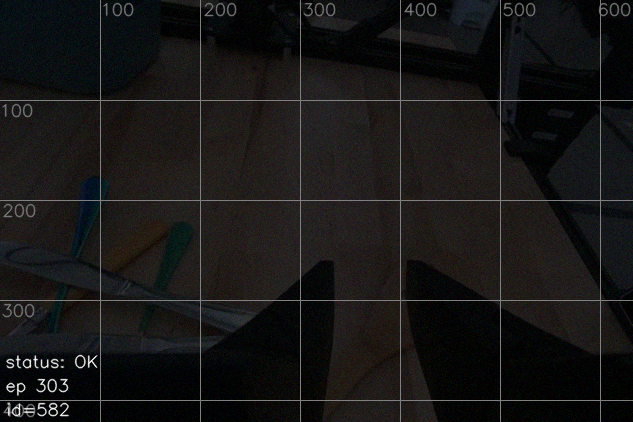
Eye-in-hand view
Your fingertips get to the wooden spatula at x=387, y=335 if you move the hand 25 mm right, 118 mm down and 130 mm forward.
